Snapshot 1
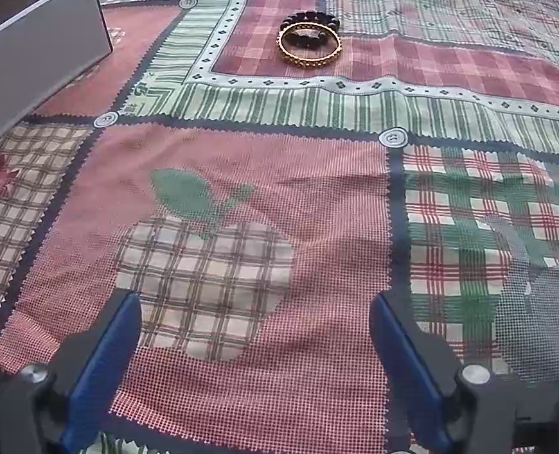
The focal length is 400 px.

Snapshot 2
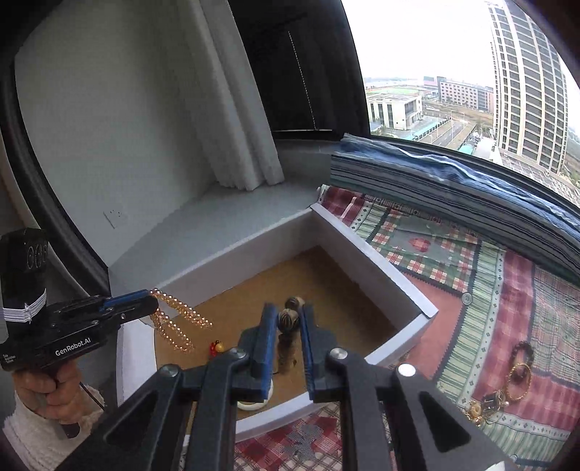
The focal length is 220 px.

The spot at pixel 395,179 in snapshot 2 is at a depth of 0.50 m.
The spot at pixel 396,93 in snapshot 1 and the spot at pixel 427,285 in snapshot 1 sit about 0.18 m from each other.
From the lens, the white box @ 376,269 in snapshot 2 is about 0.31 m away.
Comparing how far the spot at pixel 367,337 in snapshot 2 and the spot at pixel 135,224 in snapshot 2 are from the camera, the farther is the spot at pixel 135,224 in snapshot 2.
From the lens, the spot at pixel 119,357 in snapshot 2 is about 0.28 m away.
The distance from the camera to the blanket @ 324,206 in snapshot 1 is 0.26 m.
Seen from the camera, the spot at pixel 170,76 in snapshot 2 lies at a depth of 0.62 m.
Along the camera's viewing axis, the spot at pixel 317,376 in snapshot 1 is 0.20 m out.
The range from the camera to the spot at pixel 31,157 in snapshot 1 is 0.29 m.
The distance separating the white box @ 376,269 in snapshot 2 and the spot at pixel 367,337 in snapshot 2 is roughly 0.11 m.
